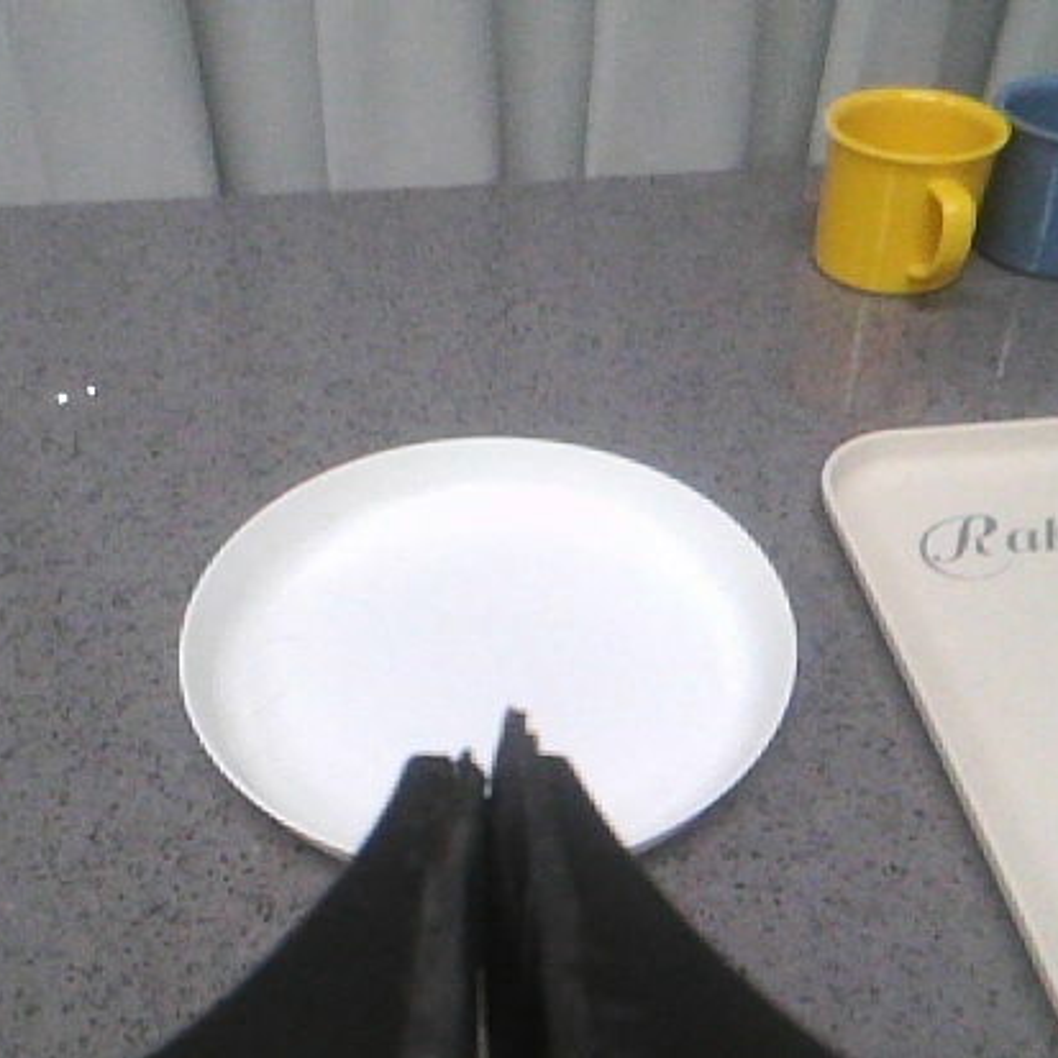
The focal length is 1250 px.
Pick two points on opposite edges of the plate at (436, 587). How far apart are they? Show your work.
Physical span: about 18.4 cm
Edge pixels: (180, 650), (794, 639)
Span in the image = sqrt((794 - 180)^2 + (650 - 639)^2) = 614 px
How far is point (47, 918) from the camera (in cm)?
33.1
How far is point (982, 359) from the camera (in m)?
0.521
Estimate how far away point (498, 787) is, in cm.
12.3
